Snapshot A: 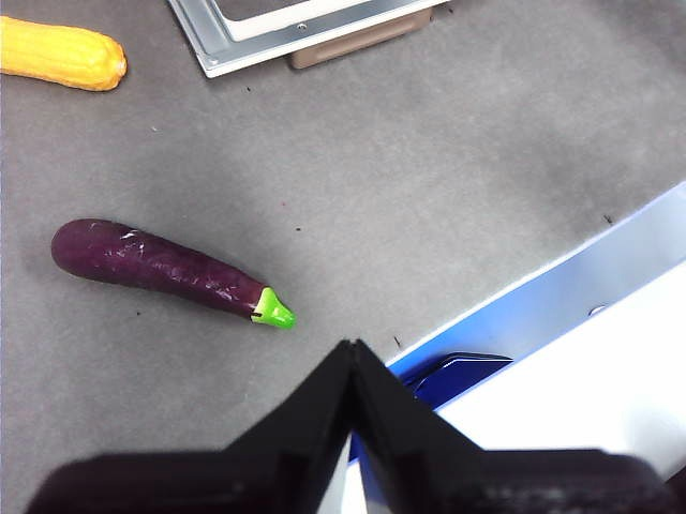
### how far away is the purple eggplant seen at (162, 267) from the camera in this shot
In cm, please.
31.7

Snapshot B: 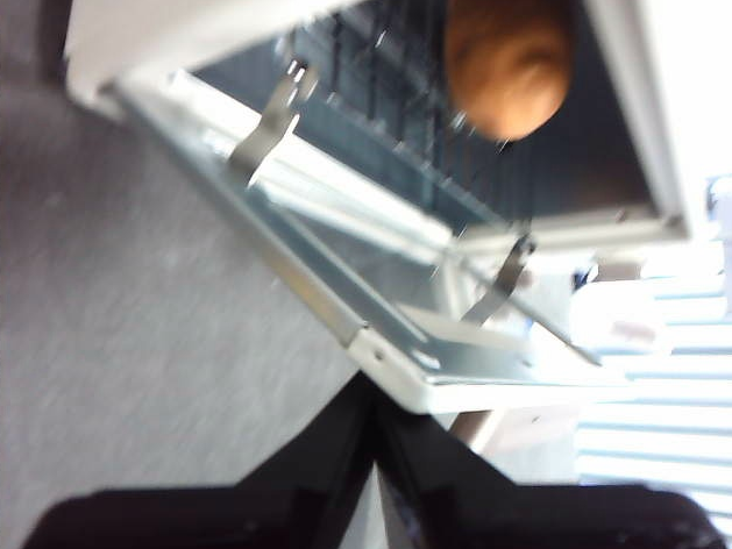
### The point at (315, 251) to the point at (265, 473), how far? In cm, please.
6.5

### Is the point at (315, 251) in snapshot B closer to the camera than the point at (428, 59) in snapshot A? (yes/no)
yes

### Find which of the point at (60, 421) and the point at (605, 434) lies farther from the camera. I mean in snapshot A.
point at (605, 434)

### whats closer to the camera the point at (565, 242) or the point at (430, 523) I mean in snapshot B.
point at (430, 523)

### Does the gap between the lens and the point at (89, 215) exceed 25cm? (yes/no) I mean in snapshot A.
yes

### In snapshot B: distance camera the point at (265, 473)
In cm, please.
8.2

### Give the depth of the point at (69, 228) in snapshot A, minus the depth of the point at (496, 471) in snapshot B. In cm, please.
24.4

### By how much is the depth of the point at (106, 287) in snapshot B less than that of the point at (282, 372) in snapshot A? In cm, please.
12.4

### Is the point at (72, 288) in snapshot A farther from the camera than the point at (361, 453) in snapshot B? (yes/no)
yes

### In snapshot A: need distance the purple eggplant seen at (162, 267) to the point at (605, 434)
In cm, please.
35.2

